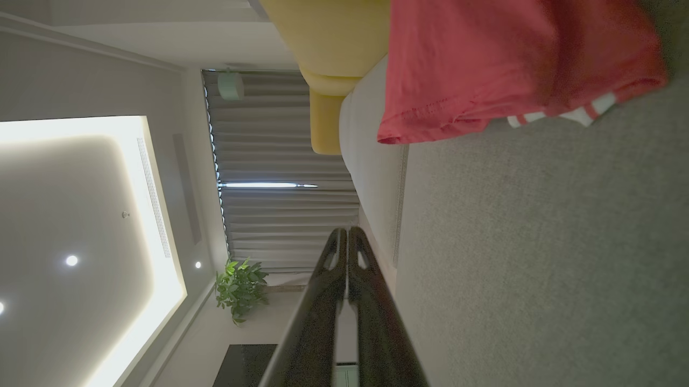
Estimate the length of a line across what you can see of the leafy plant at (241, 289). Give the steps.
True span ≈ 61.3 cm
Endpoints: (215, 291), (264, 289)
Span in pixels = sqrt((264 - 215)^2 + (291 - 289)^2) = 49 px
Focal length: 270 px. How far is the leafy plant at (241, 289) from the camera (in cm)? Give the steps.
Depth = focal length * true span / span in pixels = 270 * 61.3 / 49 = 337.8 cm
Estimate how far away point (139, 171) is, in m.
2.634
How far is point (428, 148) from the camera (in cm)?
29.3
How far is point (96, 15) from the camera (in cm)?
144.0
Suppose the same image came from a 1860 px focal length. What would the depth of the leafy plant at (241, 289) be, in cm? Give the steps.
Depth = focal length * true span / span in pixels = 1860 * 61.3 / 49 = 2326.9 cm
